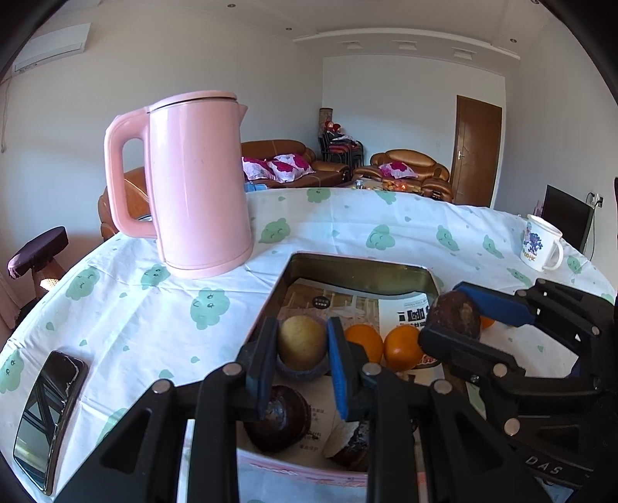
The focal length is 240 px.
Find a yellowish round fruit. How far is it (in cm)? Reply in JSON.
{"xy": [301, 342], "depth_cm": 10.1}
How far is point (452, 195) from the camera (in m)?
2.766
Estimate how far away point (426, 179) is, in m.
2.989
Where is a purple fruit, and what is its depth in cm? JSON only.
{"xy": [280, 418], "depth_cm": 11.3}
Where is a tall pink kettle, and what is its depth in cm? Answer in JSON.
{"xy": [197, 182], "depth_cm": 24.0}
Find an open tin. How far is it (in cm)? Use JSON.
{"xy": [359, 271], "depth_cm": 24.4}
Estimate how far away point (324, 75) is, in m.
3.561
